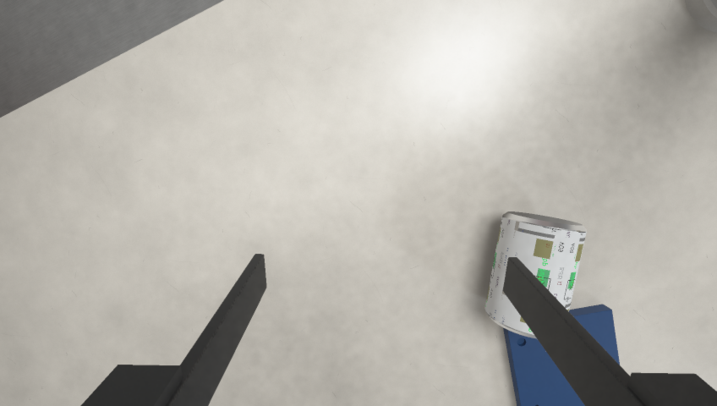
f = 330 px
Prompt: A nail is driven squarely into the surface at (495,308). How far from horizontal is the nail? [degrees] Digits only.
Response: 20

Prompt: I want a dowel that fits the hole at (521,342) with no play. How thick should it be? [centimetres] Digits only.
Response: 1.0

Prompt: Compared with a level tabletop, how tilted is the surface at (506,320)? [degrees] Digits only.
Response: 47

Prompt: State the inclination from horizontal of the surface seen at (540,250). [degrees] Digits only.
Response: 22

